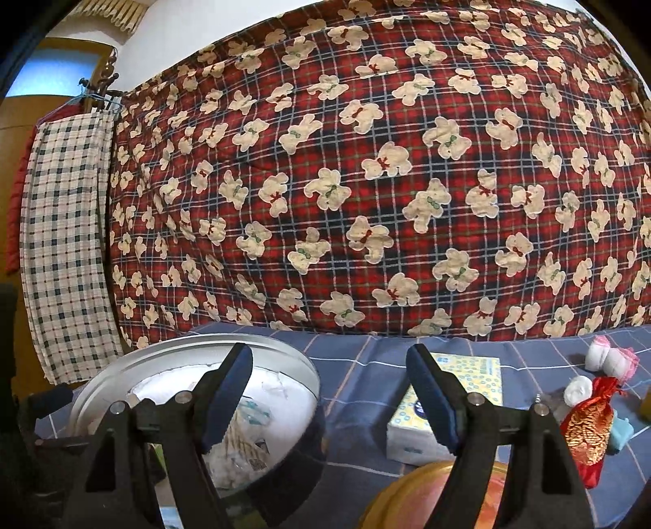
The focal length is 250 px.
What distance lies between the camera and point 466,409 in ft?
0.218

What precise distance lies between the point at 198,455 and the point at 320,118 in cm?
45.4

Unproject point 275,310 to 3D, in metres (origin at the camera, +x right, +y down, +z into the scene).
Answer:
(-0.107, 0.060, 0.493)

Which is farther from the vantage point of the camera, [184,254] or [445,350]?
[184,254]

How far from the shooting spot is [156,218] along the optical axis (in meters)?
0.578

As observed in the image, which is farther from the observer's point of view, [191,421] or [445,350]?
[445,350]

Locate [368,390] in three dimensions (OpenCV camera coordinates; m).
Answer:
(0.050, 0.136, 0.285)

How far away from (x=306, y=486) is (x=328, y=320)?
0.325 metres

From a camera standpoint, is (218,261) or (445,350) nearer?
(445,350)

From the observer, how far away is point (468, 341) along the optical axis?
371mm

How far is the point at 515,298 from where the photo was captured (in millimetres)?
346

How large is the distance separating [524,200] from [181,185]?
2.265 feet

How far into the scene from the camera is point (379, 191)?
1.179ft

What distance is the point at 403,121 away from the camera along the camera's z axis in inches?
12.64

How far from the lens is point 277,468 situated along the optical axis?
0.113 meters

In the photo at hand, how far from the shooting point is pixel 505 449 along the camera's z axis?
150 mm

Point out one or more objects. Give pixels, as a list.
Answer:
- yellow tissue box (423,411)

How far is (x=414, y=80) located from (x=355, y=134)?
0.159 meters
